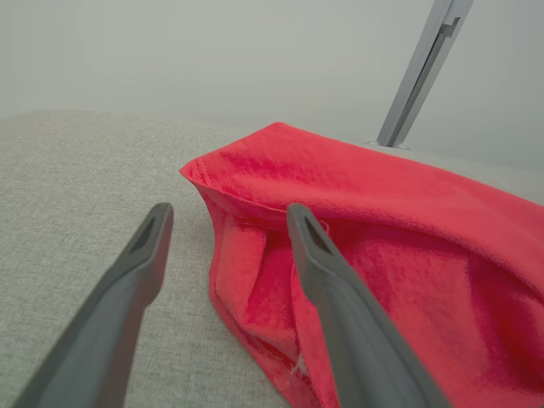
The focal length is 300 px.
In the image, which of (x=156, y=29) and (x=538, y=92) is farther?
(x=538, y=92)

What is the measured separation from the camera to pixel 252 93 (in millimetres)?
626

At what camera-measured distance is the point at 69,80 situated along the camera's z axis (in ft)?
1.999

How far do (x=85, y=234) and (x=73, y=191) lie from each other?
0.182 ft

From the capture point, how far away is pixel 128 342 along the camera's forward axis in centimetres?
6.6

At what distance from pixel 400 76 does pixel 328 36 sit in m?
0.166

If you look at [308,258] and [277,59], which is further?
[277,59]

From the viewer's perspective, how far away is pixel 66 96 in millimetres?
633

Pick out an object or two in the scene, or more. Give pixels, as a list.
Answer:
- red cloth (400,256)

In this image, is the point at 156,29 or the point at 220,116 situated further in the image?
the point at 220,116

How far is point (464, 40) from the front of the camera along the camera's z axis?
0.571 m

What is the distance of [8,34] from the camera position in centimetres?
54.7

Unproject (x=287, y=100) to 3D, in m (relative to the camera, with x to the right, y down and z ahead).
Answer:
(0.032, -0.218, 0.634)

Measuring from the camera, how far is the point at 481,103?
2.104 ft

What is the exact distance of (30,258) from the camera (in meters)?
0.173

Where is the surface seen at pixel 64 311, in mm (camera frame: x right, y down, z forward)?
(-112, 59, 154)

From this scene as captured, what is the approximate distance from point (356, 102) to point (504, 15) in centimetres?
28.5

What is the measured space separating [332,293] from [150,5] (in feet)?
2.104
